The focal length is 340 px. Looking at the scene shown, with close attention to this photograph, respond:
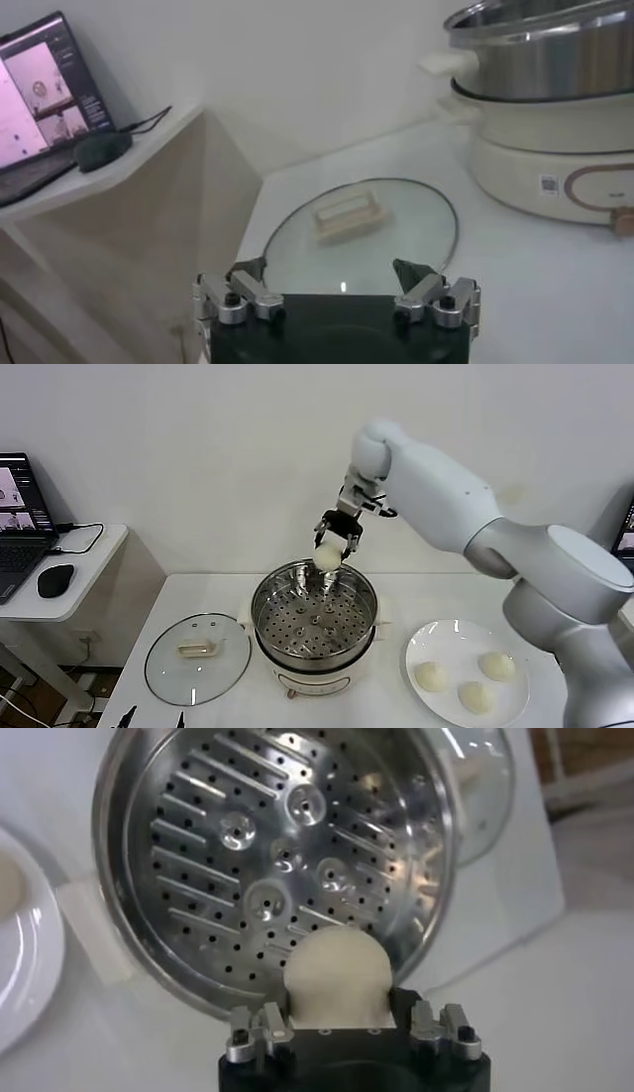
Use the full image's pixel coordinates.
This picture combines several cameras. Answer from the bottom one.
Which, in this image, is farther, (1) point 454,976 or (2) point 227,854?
(1) point 454,976

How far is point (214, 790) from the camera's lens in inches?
12.53

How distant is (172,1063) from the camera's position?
460 millimetres

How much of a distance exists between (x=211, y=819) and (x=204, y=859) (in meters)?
0.039

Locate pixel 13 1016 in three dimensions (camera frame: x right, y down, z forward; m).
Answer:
(-0.344, 0.121, 0.391)

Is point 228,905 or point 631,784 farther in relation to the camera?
point 631,784

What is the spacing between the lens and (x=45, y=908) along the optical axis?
1.281 feet

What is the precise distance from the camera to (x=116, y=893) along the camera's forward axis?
245mm

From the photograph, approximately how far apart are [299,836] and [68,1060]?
0.398 meters

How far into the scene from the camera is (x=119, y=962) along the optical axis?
26.2 cm

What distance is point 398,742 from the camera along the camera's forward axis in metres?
0.324

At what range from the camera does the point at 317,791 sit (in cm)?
34.7

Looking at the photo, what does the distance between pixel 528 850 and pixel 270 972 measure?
0.544 meters

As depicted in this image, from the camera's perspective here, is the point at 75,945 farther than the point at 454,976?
No

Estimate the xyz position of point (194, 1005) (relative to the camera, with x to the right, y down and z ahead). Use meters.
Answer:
(-0.091, 0.072, 0.256)

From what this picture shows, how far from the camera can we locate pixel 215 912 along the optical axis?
1.076ft

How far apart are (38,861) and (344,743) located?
0.371 m
